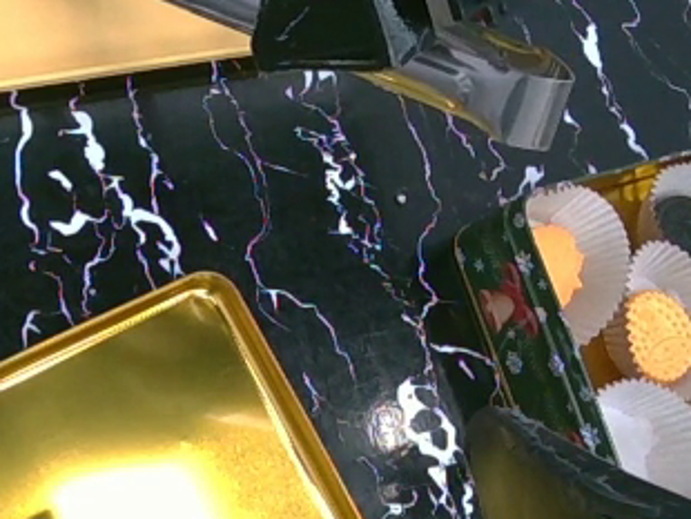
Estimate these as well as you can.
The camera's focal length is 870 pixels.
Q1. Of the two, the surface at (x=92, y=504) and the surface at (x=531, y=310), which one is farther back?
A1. That would be the surface at (x=531, y=310).

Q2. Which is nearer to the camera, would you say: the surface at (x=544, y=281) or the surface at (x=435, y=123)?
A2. Should be the surface at (x=544, y=281).

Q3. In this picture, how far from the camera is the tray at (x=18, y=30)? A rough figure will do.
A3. Depth: 37cm.

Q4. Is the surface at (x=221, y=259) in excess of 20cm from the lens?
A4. Yes.

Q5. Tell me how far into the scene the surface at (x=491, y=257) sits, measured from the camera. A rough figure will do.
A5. I'd estimate 42cm.

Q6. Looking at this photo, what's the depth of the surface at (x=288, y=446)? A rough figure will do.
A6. 37cm, roughly.

